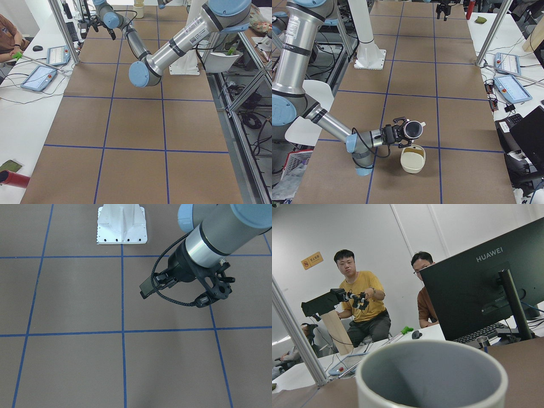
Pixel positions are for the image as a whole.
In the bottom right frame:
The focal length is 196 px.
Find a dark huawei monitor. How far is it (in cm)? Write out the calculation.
Pixel: (484, 289)
Opposite edges: (480, 244), (510, 315)
Size in the image = sqrt((510 - 480)^2 + (315 - 244)^2) = 77 px
Physical size ≈ 31.7 cm
Distance = focal length * physical size / size in the image = 196 * 31.7 / 77 = 80.7 cm
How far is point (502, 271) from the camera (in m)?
0.686
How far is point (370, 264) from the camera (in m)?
2.812
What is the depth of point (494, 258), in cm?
74.7
